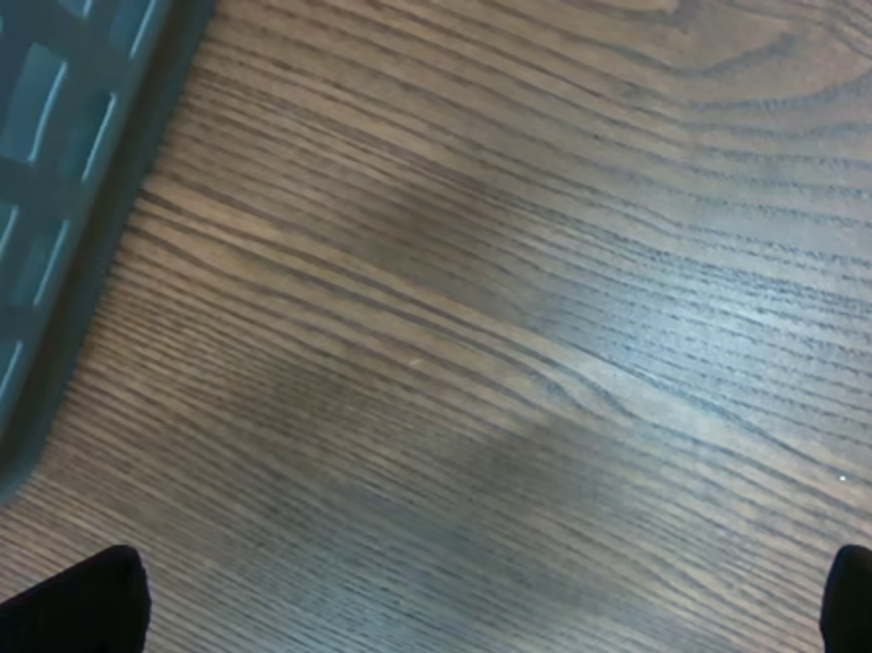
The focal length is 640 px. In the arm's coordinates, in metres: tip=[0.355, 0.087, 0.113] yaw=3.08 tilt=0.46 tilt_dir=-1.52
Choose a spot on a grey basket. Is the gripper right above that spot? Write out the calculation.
Grey basket: at (10, 95)
Going straight down, the gripper lands at: (493, 456)
Offset right in the picture ≈ -0.104 m
Offset up in the picture ≈ 0.090 m
Picture right, in the arm's axes = (cos(yaw), sin(yaw)) = (cos(3.08), sin(3.08)) = (-0.998, 0.062)
Picture up, in the arm's axes = (-sin(yaw), cos(yaw)) = (-0.062, -0.998)
Move = offset right × picture right + offset up × picture up = -0.104 × (-0.998, 0.062) + 0.090 × (-0.062, -0.998) = (0.098, -0.096) m
New position = tip + move = (0.355, 0.087) + (0.098, -0.096) = (0.453, -0.009) m
Distance to move = √(0.098² + (-0.096)²) = 0.137 m
Lined up (within 0.02 m)? 0.137 ≥ 0.02, so no
